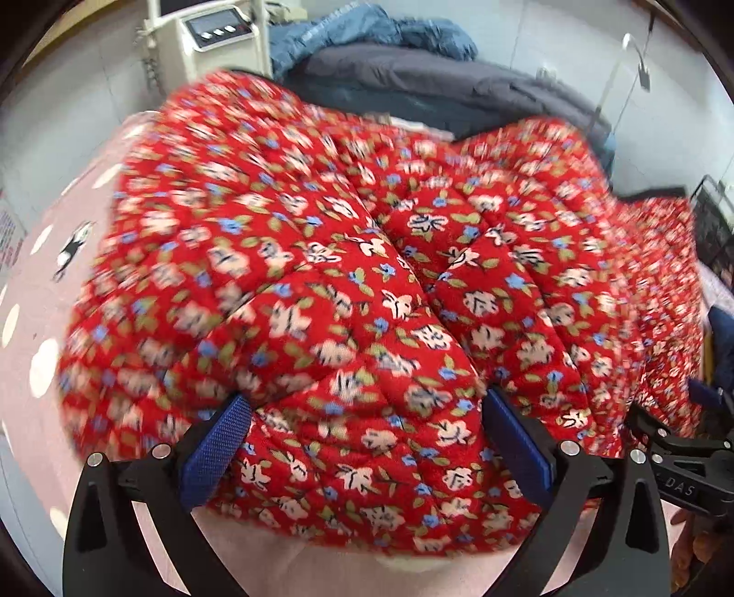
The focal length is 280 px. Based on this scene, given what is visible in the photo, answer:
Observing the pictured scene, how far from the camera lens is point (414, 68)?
26.89 inches

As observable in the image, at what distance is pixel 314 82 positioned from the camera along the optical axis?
924 mm

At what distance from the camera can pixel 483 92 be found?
1.884ft

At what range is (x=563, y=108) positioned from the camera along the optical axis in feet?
1.596

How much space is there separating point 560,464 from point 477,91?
89.6 centimetres

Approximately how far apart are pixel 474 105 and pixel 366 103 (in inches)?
17.35

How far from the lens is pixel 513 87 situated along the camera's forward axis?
1.715ft

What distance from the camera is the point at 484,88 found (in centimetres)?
56.9

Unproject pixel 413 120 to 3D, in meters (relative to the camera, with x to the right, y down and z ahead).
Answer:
(0.162, -0.658, 0.813)

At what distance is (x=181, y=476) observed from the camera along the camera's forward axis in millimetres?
54

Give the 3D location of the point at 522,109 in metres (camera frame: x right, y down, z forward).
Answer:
(0.421, -0.542, 0.532)

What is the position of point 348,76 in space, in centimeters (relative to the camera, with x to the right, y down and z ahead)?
(-6.8, -90.7, 82.4)

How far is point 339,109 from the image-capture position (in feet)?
3.192

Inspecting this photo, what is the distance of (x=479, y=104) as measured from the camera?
0.613m
